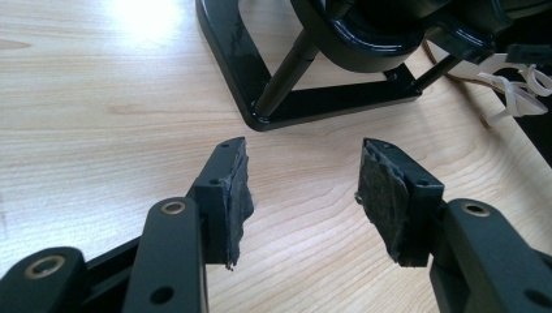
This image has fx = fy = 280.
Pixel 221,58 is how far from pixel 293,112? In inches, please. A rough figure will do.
It comes to 3 inches.
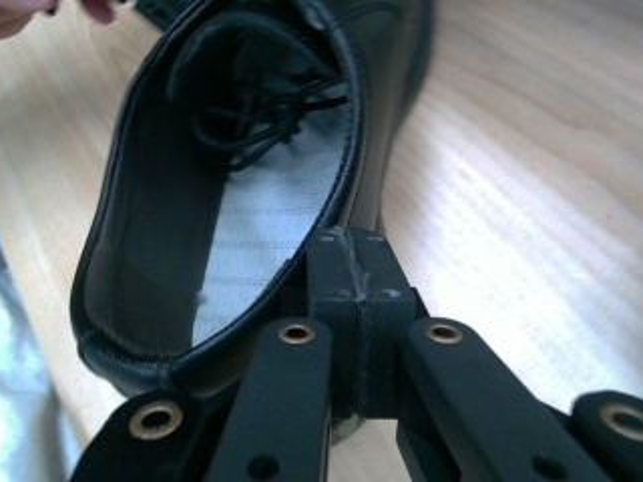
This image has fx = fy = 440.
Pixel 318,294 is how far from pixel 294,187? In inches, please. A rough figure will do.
It comes to 5 inches.
